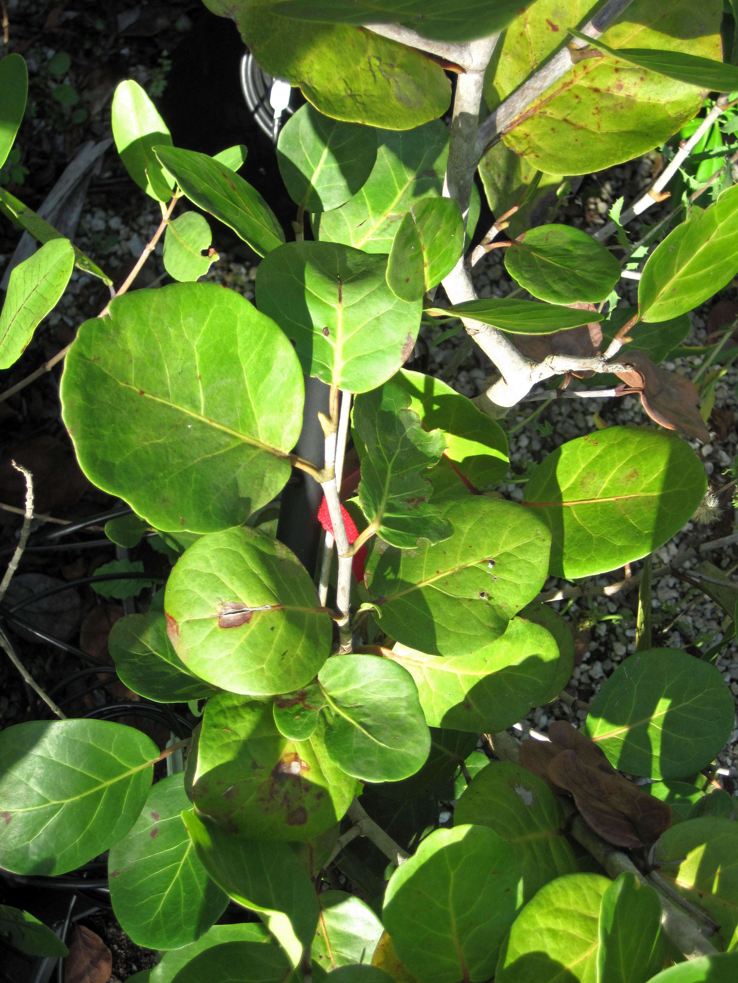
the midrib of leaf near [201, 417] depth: 451 mm.
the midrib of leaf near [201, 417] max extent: 114 mm.
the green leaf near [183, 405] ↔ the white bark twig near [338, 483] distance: 110 mm.
